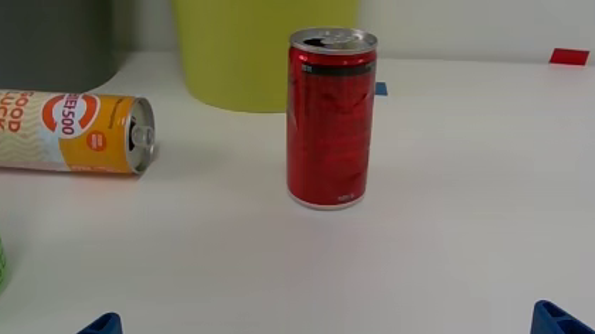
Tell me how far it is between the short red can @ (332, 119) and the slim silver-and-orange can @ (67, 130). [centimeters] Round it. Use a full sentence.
The distance from the short red can @ (332, 119) to the slim silver-and-orange can @ (67, 130) is 17 cm.

